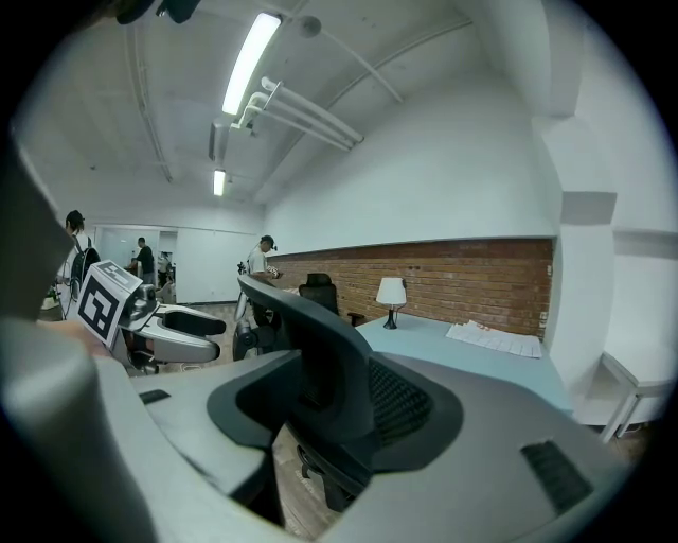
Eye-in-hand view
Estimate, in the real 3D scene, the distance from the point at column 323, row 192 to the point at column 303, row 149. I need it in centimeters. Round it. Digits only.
85

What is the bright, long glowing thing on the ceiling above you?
A fluorescent ceiling light

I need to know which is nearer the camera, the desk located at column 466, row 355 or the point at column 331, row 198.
desk located at column 466, row 355

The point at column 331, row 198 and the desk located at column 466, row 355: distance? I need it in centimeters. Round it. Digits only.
202

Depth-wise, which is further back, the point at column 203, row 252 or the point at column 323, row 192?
point at column 203, row 252

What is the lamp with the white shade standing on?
The lamp is standing on the pale blue table.

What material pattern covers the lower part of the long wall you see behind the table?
Brick

